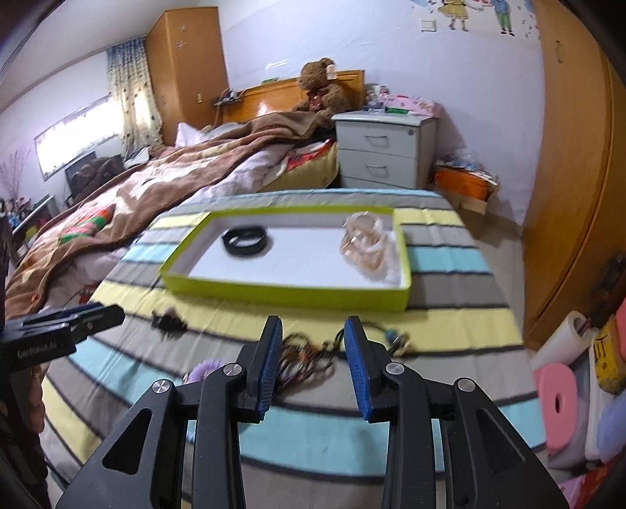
Could you estimate how far pixel column 237, row 120 is from the camera, in metres? Tell me briefly. Maybe 1.901 m.
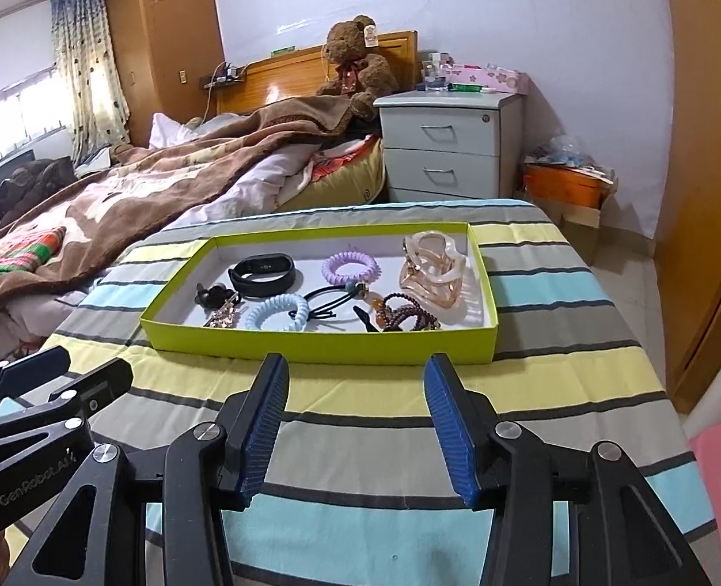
Could you estimate how far pixel column 169, row 211 is from the camera, in metres? Tell me briefly. Maybe 0.718 m.
